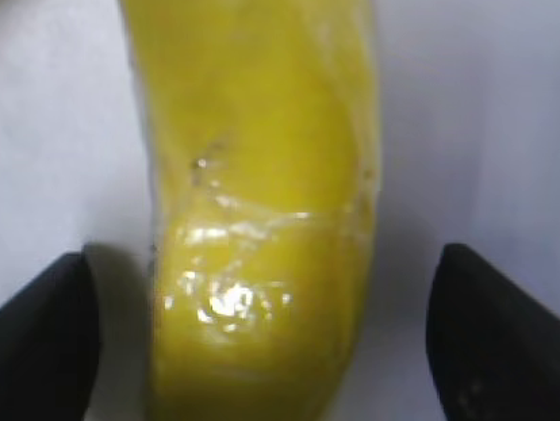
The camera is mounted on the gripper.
Query: Looking at this photo, what's the depth of the banana located at (x=260, y=206)? (Unit: centimeters) Tell me briefly.
Result: It's about 8.6 centimetres away.
Query: From the banana located at (x=260, y=206), how far is the surface at (x=214, y=353)? (Unit: centimeters) Tell me briefly.
Result: My estimate is 2.1 centimetres.
Query: camera-to-surface at (x=2, y=169) minus camera-to-surface at (x=249, y=312)? (Unit: centimeters) Tell me briefly.
Result: Estimated 3.3 centimetres.
Query: Estimate the camera's range to the surface at (x=490, y=31). (Unit: centimeters) Tell me briefly.
Result: Somewhere near 11.3 centimetres.
Query: How far away does the surface at (x=229, y=165) sit from the point where this was shot? (Unit: centimeters) Tell me briefly.
Result: Estimated at 8.7 centimetres.
Query: Give me the range from the camera to the surface at (x=214, y=353). (Unit: centimeters) Tell me briefly.
Result: 8.9 centimetres, roughly.
Query: What distance is the surface at (x=227, y=122) from the camera at? (Unit: centimeters) Tell me briefly.
Result: Around 8.7 centimetres.
